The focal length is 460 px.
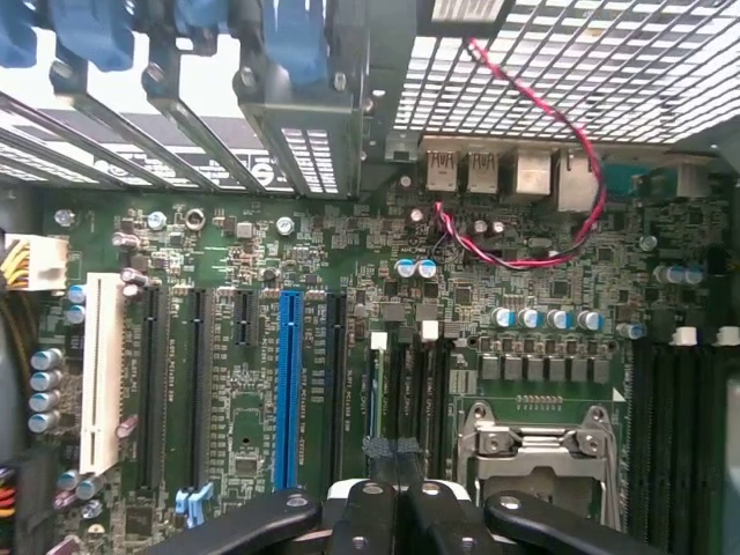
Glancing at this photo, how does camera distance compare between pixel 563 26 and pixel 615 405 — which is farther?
pixel 615 405

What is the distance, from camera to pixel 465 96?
14.3cm

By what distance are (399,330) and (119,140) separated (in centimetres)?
12.4

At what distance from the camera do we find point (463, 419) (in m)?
0.201

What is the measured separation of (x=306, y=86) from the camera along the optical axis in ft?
0.332

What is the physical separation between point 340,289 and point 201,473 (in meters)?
0.104

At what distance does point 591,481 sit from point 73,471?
237mm

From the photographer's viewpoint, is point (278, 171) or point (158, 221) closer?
point (278, 171)

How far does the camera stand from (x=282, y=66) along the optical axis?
9.5 cm

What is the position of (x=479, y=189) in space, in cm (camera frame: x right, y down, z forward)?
(4.8, -4.1, 19.9)

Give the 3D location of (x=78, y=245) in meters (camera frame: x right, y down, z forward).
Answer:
(-0.134, -0.017, 0.208)

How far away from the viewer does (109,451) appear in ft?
0.652

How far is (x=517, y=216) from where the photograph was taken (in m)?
0.215

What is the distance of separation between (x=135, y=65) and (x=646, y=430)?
247 mm

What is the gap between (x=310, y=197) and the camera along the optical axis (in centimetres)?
21.1

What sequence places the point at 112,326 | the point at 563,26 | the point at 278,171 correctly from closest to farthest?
1. the point at 563,26
2. the point at 278,171
3. the point at 112,326

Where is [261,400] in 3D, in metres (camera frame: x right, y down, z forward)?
(-0.050, 0.055, 0.211)

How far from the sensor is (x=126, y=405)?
207 mm

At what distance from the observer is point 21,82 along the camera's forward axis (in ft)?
0.335

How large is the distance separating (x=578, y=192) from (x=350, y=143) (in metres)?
0.108

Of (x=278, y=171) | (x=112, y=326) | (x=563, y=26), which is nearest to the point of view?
(x=563, y=26)

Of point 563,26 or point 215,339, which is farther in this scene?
point 215,339

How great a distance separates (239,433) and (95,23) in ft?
0.562
